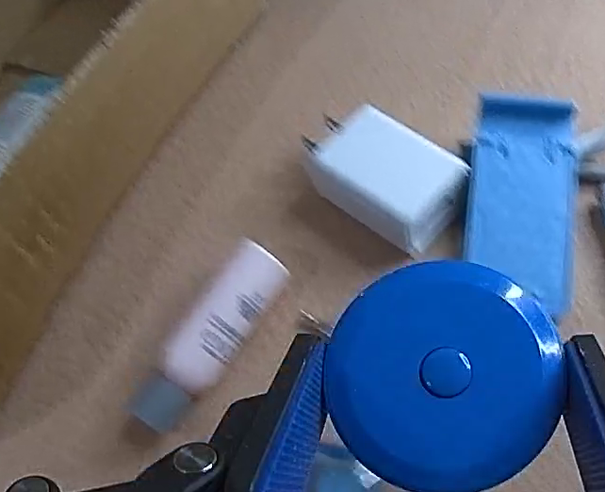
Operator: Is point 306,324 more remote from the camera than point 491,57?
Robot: Nope
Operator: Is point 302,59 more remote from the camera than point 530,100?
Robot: Yep
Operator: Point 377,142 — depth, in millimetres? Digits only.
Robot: 202
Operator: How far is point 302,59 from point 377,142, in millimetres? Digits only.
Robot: 85
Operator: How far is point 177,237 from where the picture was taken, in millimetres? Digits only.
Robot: 230
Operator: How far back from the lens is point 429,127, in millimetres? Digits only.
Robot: 228
